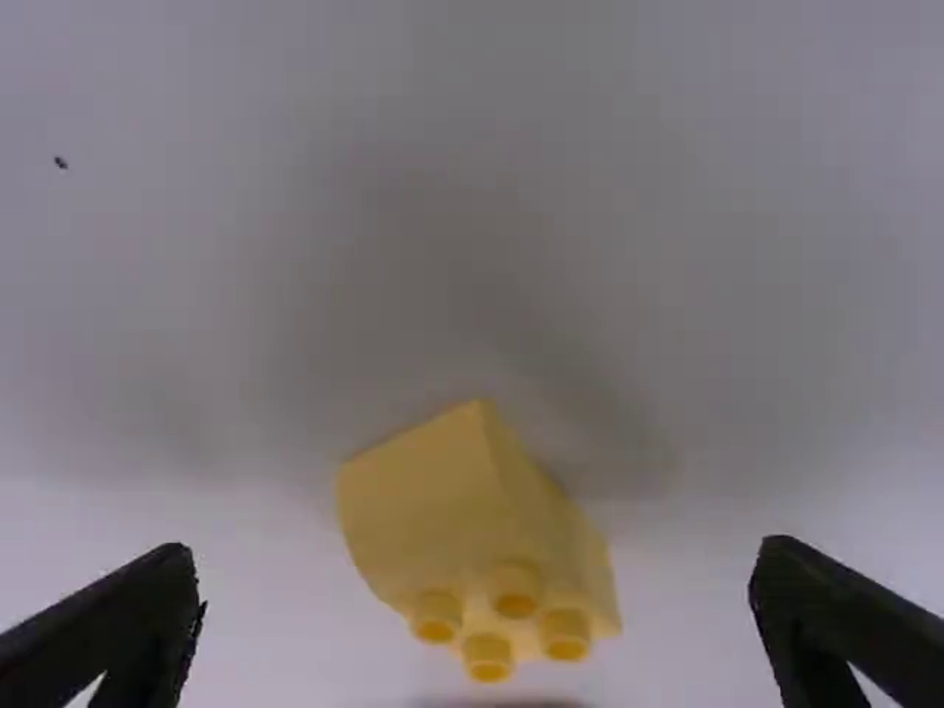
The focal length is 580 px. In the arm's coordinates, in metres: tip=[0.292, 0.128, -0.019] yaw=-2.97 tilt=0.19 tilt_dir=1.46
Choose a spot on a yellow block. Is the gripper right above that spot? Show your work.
Yellow block: pixel (463, 537)
Going straight down, the gripper lands at: (477, 572)
Gap right in the picture ~ -0.002 m
Gap up in the picture ~ 0.007 m
Picture right, in the arm's axes = (cos(yaw), sin(yaw)) = (cos(-2.97), sin(-2.97)) = (-0.985, -0.171)
Picture up, in the arm's axes = (-sin(yaw), cos(yaw)) = (0.171, -0.985)
Move = gap right * picture right + gap up * picture up = -0.002 * (-0.985, -0.171) + 0.007 * (0.171, -0.985) = (0.003, -0.007) m
New position = tip + move = (0.292, 0.128) + (0.003, -0.007) = (0.295, 0.121) m
Distance to move = sqrt(0.003**2 + (-0.007)**2) = 0.008 m
Lined up (within 0.02 m)? 0.008 < 0.02, so yes
